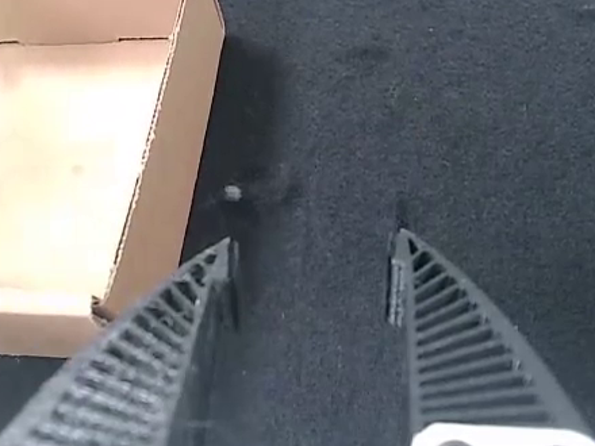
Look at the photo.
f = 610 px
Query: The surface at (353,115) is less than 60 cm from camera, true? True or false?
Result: true
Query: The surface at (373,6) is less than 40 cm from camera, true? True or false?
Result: true
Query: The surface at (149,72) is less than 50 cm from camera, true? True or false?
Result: true
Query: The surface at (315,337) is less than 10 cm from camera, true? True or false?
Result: false
